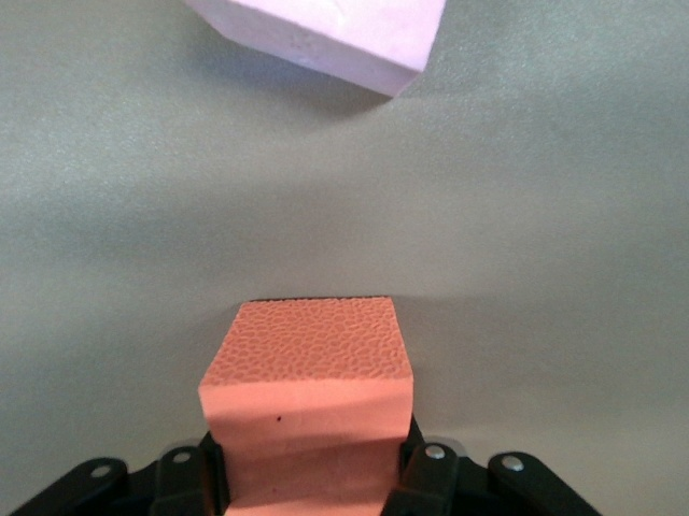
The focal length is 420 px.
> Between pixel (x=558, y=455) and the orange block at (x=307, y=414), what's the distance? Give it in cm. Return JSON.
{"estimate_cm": 14.2}
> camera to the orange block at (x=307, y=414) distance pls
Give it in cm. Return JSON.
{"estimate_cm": 11.6}
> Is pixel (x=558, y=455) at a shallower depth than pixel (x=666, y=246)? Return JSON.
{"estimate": false}
